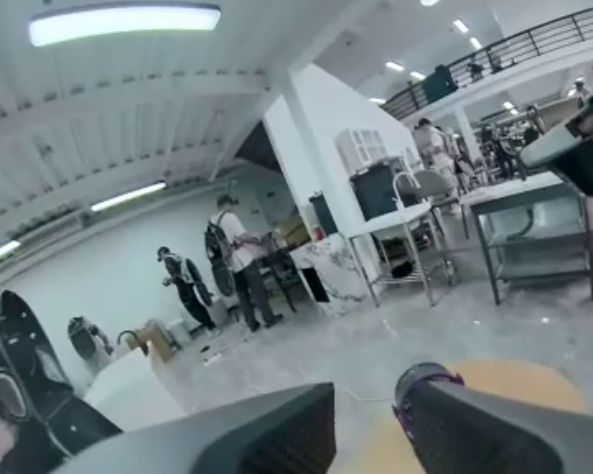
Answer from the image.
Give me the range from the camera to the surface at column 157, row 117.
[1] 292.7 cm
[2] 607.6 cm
1
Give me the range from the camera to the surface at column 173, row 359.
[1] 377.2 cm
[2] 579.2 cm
1
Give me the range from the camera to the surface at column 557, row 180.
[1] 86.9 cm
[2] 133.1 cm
1
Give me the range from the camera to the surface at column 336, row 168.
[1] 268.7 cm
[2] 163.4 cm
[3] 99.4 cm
1
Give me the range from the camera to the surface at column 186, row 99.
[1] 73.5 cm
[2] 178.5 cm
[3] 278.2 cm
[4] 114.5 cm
3
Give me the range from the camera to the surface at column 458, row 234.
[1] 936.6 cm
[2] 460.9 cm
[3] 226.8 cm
3
